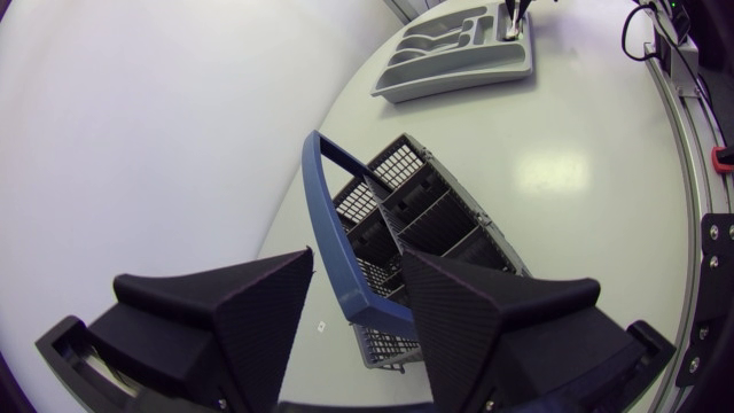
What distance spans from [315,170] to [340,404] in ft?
1.151

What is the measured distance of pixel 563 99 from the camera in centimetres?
27.9

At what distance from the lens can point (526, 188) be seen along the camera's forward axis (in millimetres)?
277

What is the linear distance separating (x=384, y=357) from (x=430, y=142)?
0.354 metres

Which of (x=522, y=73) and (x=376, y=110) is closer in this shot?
(x=522, y=73)

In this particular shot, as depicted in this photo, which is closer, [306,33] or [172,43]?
[172,43]

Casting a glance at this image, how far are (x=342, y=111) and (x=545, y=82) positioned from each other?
57.8 centimetres

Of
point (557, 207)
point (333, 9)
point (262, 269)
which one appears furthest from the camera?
point (333, 9)

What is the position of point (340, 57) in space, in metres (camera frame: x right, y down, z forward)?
(-0.061, -0.488, 0.896)

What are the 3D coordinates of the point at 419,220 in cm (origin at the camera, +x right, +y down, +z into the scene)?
(6.1, 3.2, 24.4)

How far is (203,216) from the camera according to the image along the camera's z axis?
0.617m

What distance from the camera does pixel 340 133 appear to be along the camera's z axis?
2.314 feet

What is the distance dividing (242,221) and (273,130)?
0.944 ft

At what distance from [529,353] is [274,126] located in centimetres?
79.9

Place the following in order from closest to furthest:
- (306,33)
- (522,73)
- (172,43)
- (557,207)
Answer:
1. (557,207)
2. (522,73)
3. (172,43)
4. (306,33)

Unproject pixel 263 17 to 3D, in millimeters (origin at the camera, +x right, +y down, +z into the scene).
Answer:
(-311, -566, 695)

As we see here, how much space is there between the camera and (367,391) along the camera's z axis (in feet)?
0.913

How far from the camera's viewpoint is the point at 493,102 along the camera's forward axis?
0.378 meters

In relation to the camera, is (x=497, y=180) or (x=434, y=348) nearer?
(x=434, y=348)

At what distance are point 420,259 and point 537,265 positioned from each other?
0.235 meters

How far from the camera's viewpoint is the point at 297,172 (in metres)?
0.778

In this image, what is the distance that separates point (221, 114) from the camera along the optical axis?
0.643 meters

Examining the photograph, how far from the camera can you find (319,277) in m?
0.470
